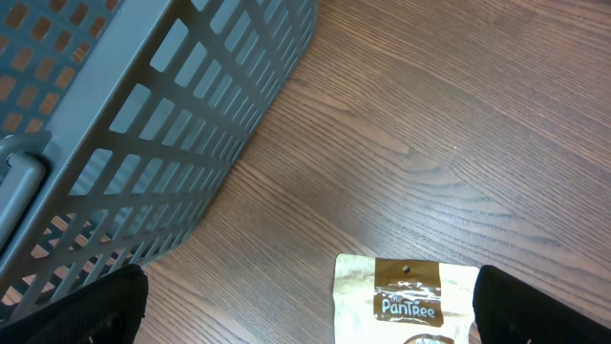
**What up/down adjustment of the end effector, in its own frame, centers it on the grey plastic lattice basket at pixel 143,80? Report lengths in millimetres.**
Up 48 millimetres

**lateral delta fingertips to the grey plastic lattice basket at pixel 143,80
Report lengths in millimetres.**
Left 75 millimetres

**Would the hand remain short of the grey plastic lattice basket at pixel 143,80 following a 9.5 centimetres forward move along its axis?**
No

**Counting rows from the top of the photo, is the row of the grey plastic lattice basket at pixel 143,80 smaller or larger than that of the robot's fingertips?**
Smaller

